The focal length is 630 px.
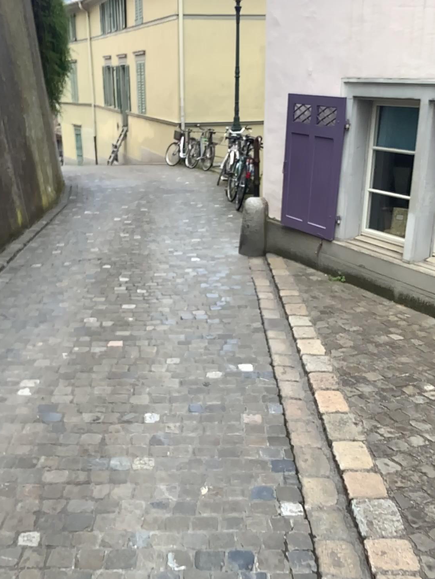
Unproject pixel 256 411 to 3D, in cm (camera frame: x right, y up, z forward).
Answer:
(19, -61, 316)

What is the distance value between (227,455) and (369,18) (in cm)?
351

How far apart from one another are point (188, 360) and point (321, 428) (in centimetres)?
106

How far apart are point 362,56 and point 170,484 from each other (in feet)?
12.0

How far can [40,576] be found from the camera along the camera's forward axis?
2007 mm

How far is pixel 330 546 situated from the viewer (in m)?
2.19

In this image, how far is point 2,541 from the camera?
2163 mm

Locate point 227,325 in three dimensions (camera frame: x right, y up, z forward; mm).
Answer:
(65, -247, 4343)

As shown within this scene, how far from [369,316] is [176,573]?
110 inches

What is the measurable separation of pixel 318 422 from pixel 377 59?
9.62 ft

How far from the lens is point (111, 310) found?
462cm

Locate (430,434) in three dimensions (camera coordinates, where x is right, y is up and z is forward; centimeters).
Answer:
(97, -66, 291)

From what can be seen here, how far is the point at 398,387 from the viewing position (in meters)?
3.37

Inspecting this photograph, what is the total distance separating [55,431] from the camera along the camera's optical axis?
9.55ft

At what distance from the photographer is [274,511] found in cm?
237

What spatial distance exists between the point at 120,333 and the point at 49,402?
1013 mm

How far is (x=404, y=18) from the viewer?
440 cm

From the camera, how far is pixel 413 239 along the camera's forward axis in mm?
4722
